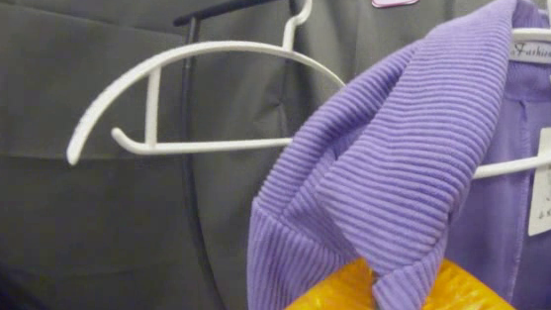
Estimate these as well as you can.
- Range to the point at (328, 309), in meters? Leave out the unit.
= 0.091
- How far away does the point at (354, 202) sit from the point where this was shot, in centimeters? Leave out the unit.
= 10.8
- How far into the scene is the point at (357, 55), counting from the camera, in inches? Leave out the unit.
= 36.5
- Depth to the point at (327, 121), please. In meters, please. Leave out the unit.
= 0.149
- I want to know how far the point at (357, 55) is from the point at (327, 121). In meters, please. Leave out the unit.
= 0.877
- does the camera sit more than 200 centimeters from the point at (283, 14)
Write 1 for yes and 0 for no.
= 0
